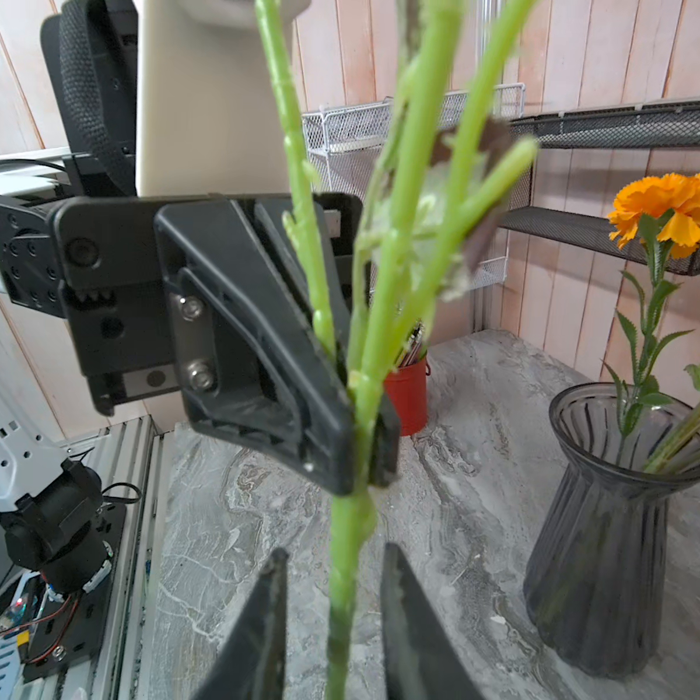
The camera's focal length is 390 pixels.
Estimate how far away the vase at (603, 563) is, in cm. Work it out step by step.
Physical size ≈ 20.4 cm
Endpoints: (577, 666), (642, 417)
Size in pixels = √((642 - 577)² + (666 - 417)²) = 257 px
Distance = focal length × physical size / size in pixels = 390 × 20.4 / 257 = 31.0 cm
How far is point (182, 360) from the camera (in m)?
0.121
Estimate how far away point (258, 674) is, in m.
0.060
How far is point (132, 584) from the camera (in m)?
0.467
